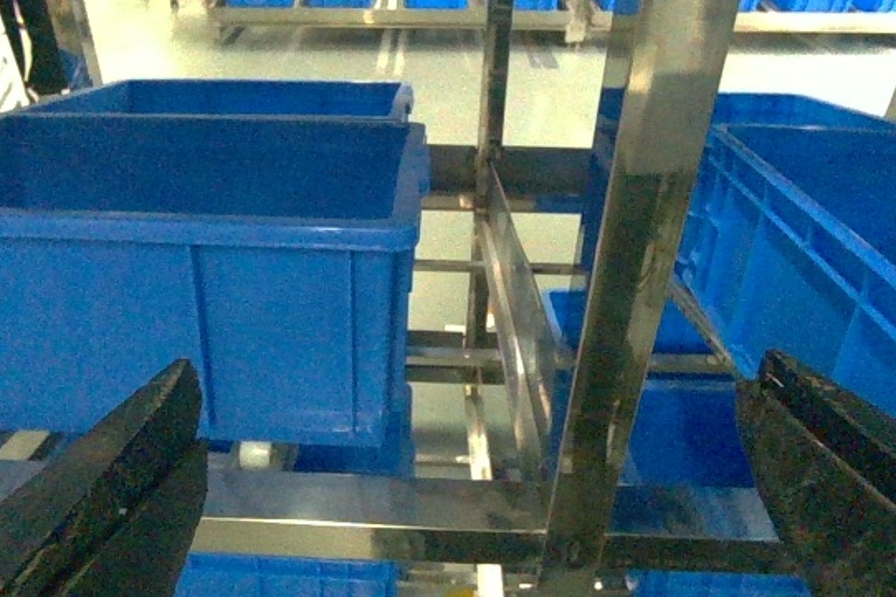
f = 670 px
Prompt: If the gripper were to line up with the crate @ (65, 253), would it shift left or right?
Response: Left.

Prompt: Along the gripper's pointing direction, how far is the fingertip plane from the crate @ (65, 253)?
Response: 279 millimeters.

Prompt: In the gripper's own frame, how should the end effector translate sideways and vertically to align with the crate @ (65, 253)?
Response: Left: 232 millimeters; down: 165 millimeters.

